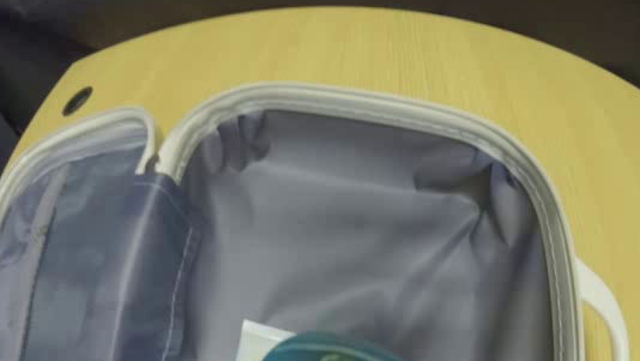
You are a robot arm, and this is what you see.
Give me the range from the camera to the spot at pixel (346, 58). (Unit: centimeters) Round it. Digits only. 42
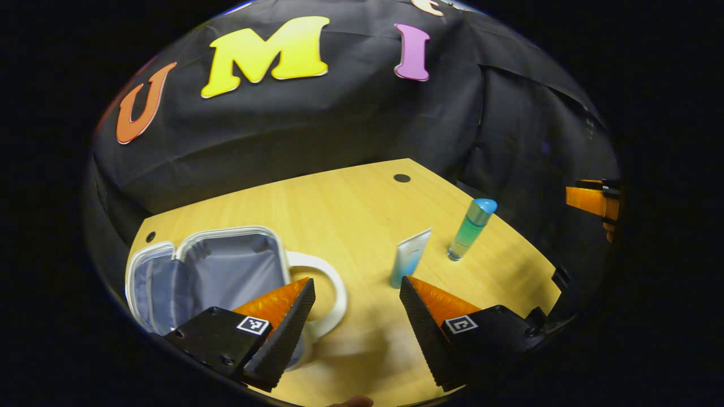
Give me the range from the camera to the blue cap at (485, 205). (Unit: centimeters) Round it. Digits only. 20
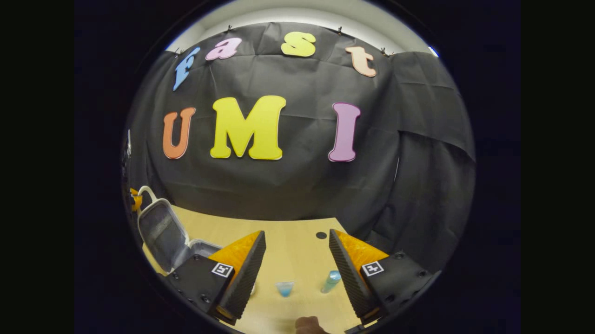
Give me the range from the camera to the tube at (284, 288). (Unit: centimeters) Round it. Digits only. 31
